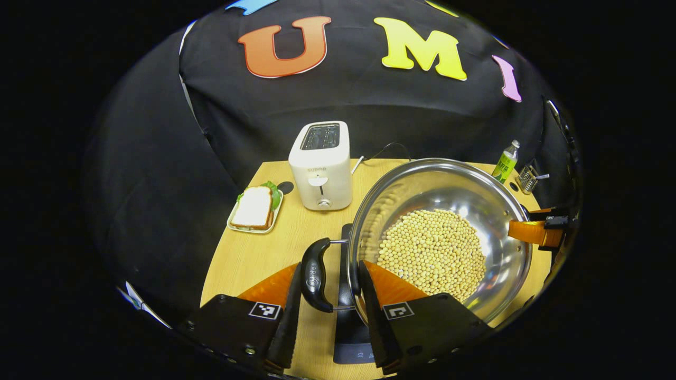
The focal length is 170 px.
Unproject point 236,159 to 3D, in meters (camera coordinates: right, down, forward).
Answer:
(-0.425, -0.158, 0.620)

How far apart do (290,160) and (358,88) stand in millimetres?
373

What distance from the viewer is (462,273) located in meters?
0.16

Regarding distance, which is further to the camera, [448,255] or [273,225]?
[273,225]

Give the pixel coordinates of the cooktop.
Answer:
(351,338)

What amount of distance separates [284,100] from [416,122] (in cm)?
46.9

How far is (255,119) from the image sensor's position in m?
0.50

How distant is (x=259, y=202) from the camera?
1.186 ft

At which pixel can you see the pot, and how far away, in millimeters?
(438, 237), 203 millimeters

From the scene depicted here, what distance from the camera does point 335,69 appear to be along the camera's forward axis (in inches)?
15.30

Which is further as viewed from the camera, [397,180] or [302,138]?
[302,138]

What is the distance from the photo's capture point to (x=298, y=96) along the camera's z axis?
17.88 inches

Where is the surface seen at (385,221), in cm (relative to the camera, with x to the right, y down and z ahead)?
(6.6, 4.4, 21.7)

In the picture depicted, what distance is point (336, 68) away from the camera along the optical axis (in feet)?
1.26

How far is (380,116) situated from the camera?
506mm

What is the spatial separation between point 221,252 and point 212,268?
0.06 metres

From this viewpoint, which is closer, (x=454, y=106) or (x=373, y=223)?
(x=373, y=223)

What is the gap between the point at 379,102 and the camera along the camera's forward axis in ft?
1.54

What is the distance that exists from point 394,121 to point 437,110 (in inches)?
7.26
